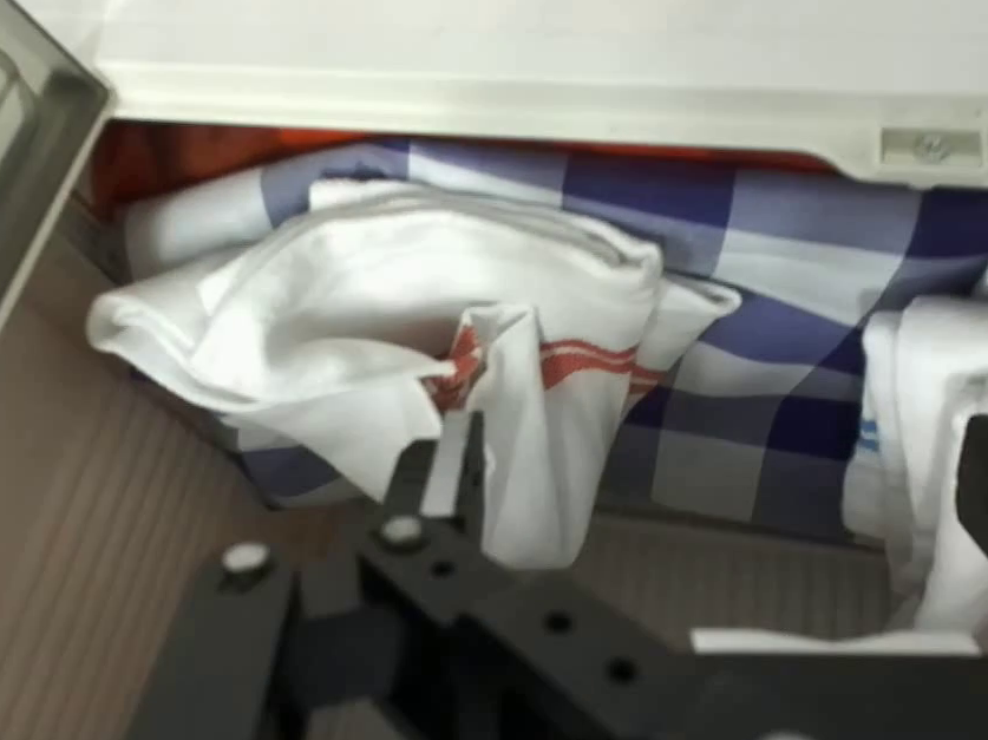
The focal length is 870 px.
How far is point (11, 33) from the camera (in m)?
0.19
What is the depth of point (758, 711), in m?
0.08
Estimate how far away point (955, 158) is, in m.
0.18
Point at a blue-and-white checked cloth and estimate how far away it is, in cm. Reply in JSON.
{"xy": [829, 246], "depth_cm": 22.1}
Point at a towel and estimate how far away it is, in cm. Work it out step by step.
Pixel: (425, 301)
Endpoints: (333, 467), (469, 196)
Apparent size = sqrt((469 - 333)^2 + (467 - 196)^2) = 303 px
True size ≈ 8.1 cm
Depth = focal length * true size / apparent size = 870 * 8.1 / 303 = 23.3 cm
